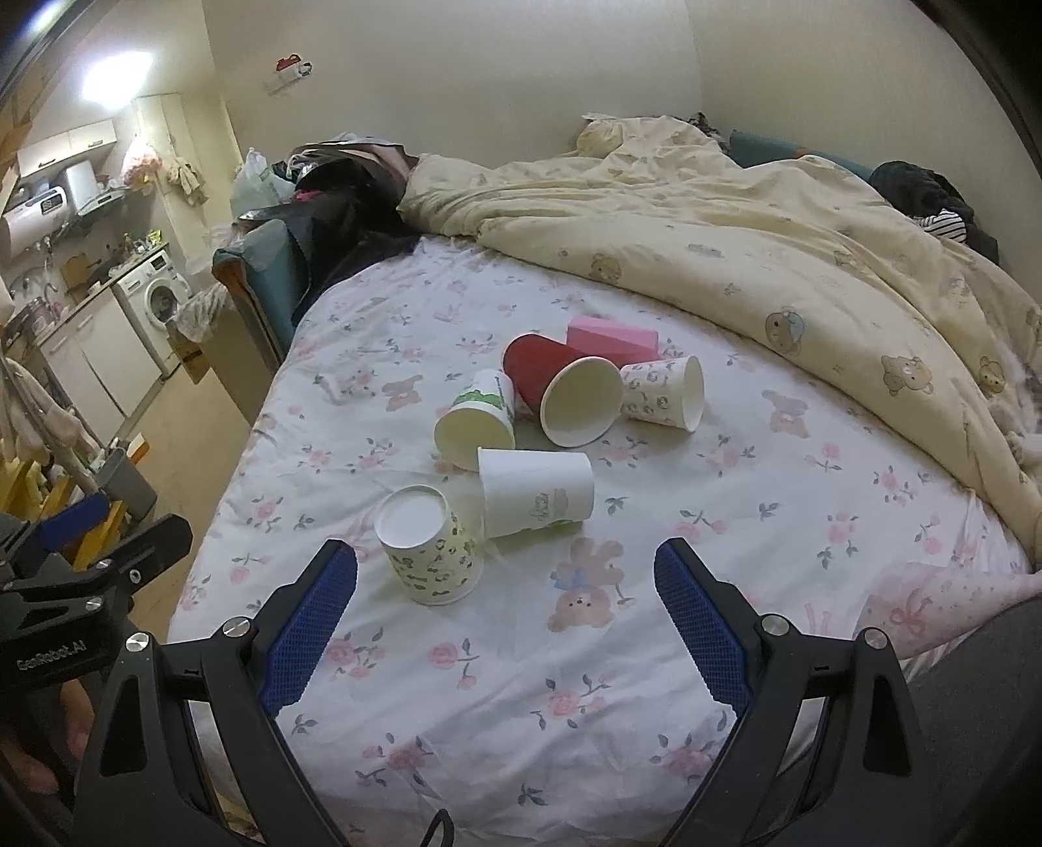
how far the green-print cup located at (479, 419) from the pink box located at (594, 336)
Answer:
16.6cm
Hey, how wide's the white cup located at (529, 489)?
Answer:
5.5cm
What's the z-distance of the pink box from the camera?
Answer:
40.9cm
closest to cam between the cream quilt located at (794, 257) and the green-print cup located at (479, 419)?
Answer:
The green-print cup
